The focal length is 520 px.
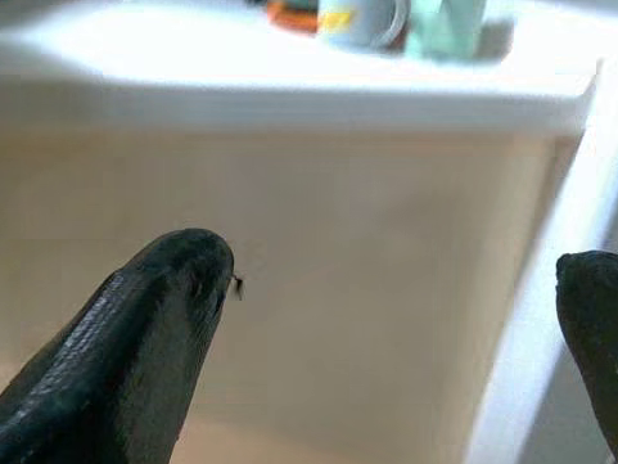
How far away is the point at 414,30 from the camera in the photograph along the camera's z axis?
0.46 m

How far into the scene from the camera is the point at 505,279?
1.676 ft

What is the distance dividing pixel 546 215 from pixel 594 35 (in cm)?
16.1

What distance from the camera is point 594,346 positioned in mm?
84

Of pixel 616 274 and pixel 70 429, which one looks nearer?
pixel 70 429

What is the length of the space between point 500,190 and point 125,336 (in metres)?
0.44

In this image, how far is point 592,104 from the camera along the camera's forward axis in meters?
0.39

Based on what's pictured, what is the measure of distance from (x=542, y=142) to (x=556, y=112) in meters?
0.03

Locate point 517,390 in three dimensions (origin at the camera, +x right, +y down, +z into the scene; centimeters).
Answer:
(22.5, 17.1, 54.7)

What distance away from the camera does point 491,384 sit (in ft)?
1.92

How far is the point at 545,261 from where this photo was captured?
474 mm

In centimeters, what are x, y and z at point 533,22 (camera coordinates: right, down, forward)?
(20.2, -18.8, 44.2)

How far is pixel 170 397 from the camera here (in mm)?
78

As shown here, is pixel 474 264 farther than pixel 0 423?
Yes

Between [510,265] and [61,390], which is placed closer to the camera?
[61,390]

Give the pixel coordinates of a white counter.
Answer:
[258, 64]

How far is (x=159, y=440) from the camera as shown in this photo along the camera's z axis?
0.07 m

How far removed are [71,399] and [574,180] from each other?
45.0 cm
